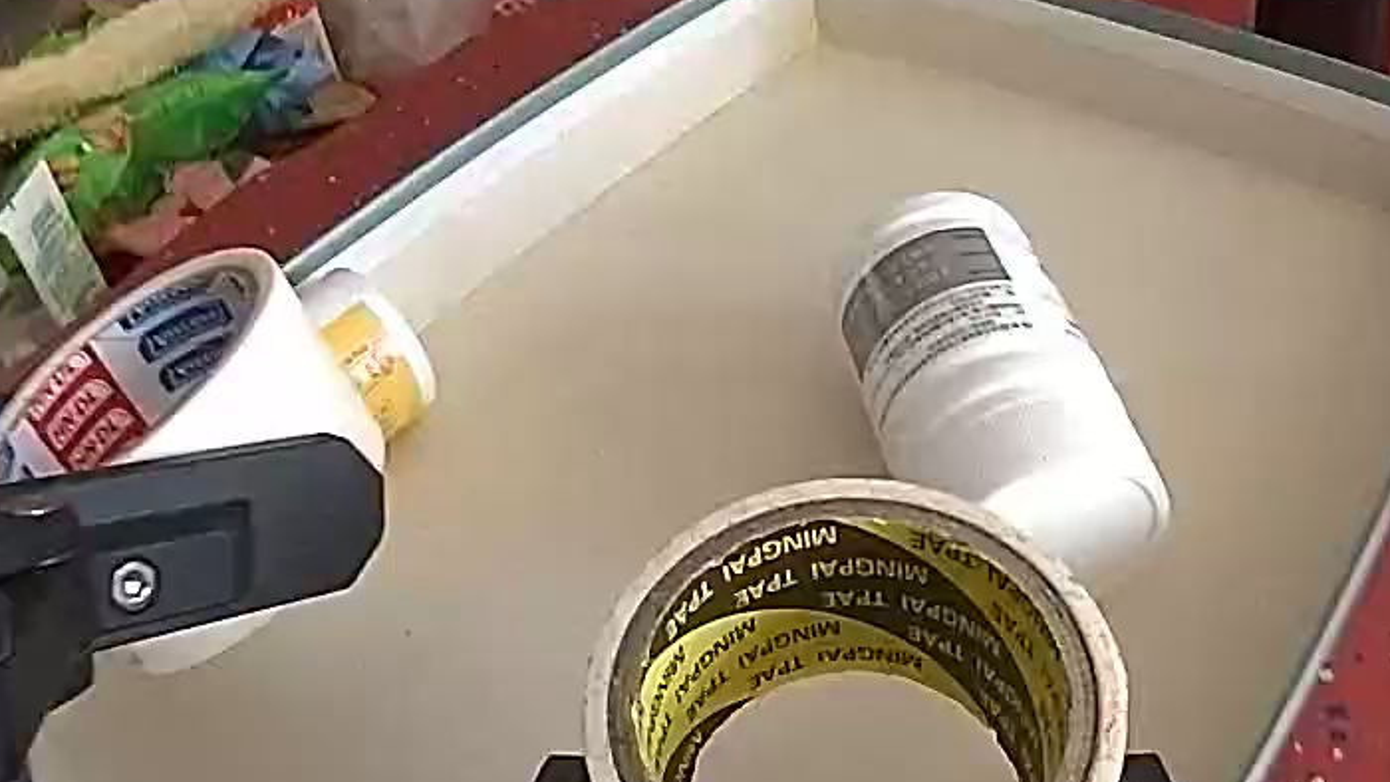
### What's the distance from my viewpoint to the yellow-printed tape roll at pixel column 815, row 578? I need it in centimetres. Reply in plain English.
12.1 cm, roughly.

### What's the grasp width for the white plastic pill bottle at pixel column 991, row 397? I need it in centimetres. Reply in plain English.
That'd be about 3.7 cm.

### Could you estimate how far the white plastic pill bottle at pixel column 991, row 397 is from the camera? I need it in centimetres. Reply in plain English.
18.0 cm, roughly.

